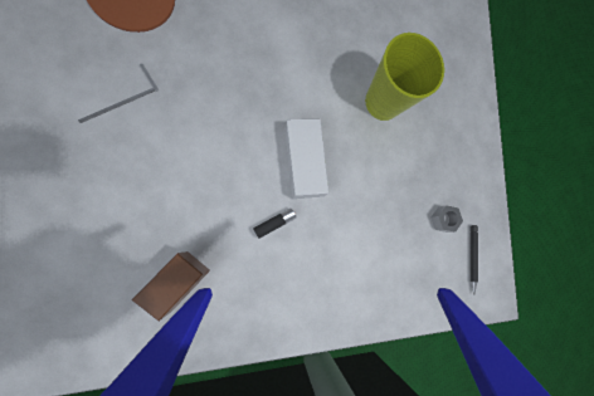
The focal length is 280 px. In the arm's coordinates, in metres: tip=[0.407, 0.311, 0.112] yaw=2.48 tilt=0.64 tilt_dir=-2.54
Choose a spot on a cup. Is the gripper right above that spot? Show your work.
Cup: pixel (408, 72)
Where the gripper would land if it went straight down: (286, 261)
Gap right in the image ≈ 0.141 m
Gap up in the image ≈ 0.226 m
Image right, in the arm's axes = (cos(yaw), sin(yaw)) = (cos(2.48), sin(2.48)) = (-0.789, 0.614)
Image up, in the arm's axes = (-sin(yaw), cos(yaw)) = (-0.614, -0.789)
Move = gap right × image right + gap up × image up = 0.141 × (-0.789, 0.614) + 0.226 × (-0.614, -0.789) = (-0.250, -0.092) m
New position = tip + move = (0.407, 0.311) + (-0.250, -0.092) = (0.157, 0.219) m
Length of the move = √((-0.250)² + (-0.092)²) = 0.266 m
Lined up (within 0.02 m)? 0.266 ≥ 0.02, so no
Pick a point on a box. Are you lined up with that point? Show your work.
Box: pixel (306, 159)
Where the gripper would land if it went straight down: (286, 261)
Gap right in the image ≈ 0.019 m
Gap up in the image ≈ 0.117 m
Image right, in the arm's axes = (cos(yaw), sin(yaw)) = (cos(2.48), sin(2.48)) = (-0.789, 0.614)
Image up, in the arm's axes = (-sin(yaw), cos(yaw)) = (-0.614, -0.789)
Move = gap right × image right + gap up × image up = 0.019 × (-0.789, 0.614) + 0.117 × (-0.614, -0.789) = (-0.087, -0.081) m
New position = tip + move = (0.407, 0.311) + (-0.087, -0.081) = (0.320, 0.230) m
Length of the move = √((-0.087)² + (-0.081)²) = 0.119 m
Lined up (within 0.02 m)? 0.119 ≥ 0.02, so no
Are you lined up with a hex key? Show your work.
Hex key: pixel (126, 101)
Where the gripper would land if it went straight down: (286, 261)
Gap right in the image ≈ -0.172 m
Gap up in the image ≈ 0.175 m
Image right, in the arm's axes = (cos(yaw), sin(yaw)) = (cos(2.48), sin(2.48)) = (-0.789, 0.614)
Image up, in the arm's axes = (-sin(yaw), cos(yaw)) = (-0.614, -0.789)
Move = gap right × image right + gap up × image up = -0.172 × (-0.789, 0.614) + 0.175 × (-0.614, -0.789) = (0.028, -0.244) m
New position = tip + move = (0.407, 0.311) + (0.028, -0.244) = (0.435, 0.067) m
Length of the move = √(0.028² + (-0.244)²) = 0.246 m
Lined up (within 0.02 m)? 0.246 ≥ 0.02, so no
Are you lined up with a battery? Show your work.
Battery: pixel (274, 223)
Where the gripper would land if it went straight down: (286, 261)
Gap right in the image ≈ -0.015 m
Gap up in the image ≈ 0.045 m
Image right, in the arm's axes = (cos(yaw), sin(yaw)) = (cos(2.48), sin(2.48)) = (-0.789, 0.614)
Image up, in the arm's axes = (-sin(yaw), cos(yaw)) = (-0.614, -0.789)
Move = gap right × image right + gap up × image up = -0.015 × (-0.789, 0.614) + 0.045 × (-0.614, -0.789) = (-0.016, -0.045) m
New position = tip + move = (0.407, 0.311) + (-0.016, -0.045) = (0.391, 0.266) m
Length of the move = √((-0.016)² + (-0.045)²) = 0.048 m
Lined up (within 0.02 m)? 0.048 ≥ 0.02, so no
